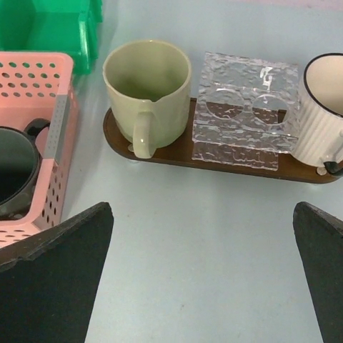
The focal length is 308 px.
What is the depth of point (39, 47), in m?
0.465
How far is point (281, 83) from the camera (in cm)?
31.3
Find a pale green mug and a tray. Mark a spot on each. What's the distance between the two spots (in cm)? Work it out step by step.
Pale green mug: at (147, 78), depth ~ 35.0 cm
Tray: at (172, 151), depth ~ 35.8 cm
Difference across the image ~ 8.7 cm
Depth difference = 35.8 - 35.0 = 0.8 cm
Straight-line distance = sqrt(difference across the image**2 + depth difference**2) = sqrt(8.7**2 + 0.8**2) = 8.7 cm
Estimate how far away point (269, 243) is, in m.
0.340
